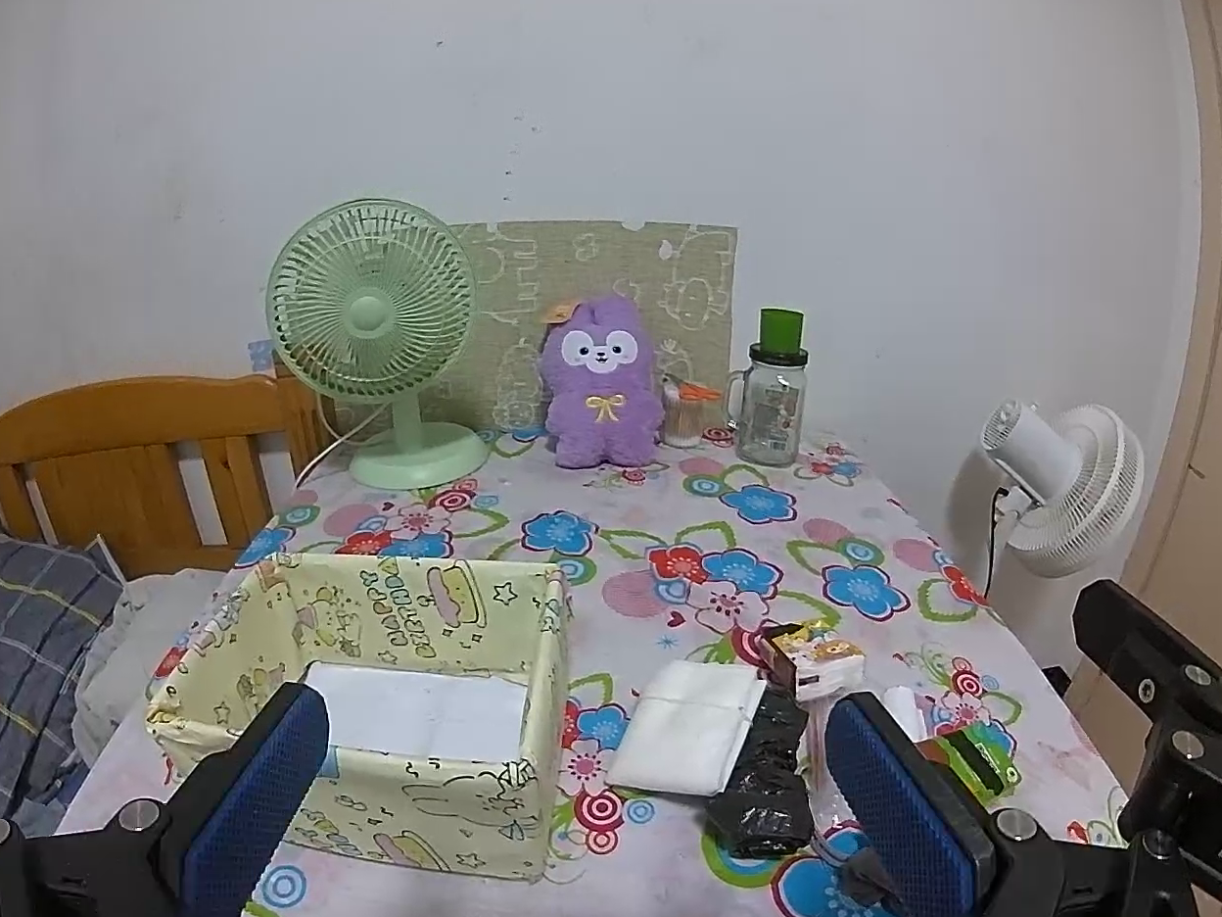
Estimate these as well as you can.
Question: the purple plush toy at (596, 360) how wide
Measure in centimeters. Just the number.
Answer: 12.2

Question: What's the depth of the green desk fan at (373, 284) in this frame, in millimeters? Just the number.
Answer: 525

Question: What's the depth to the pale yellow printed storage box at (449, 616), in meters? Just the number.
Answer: 0.363

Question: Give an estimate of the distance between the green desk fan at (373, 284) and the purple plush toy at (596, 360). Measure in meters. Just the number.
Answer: 0.279

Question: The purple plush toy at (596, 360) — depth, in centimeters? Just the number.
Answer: 69.5

